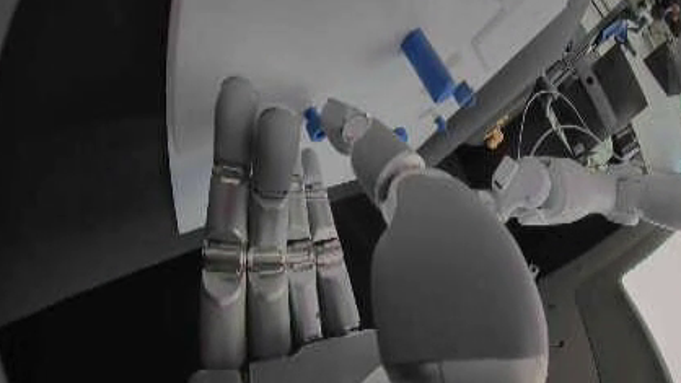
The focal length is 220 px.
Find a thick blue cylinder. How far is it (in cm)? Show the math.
Position in the image: (416, 48)
Endpoints: (409, 34), (447, 97)
Size in the image = sqrt((447 - 409)**2 + (97 - 34)**2) = 74 px
Real size ~ 4.0 cm
Depth = focal length * real size / size in the image = 220 * 4.0 / 74 = 11.9 cm
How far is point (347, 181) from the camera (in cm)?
35.0
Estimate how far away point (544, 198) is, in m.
0.337
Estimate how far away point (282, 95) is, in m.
0.111
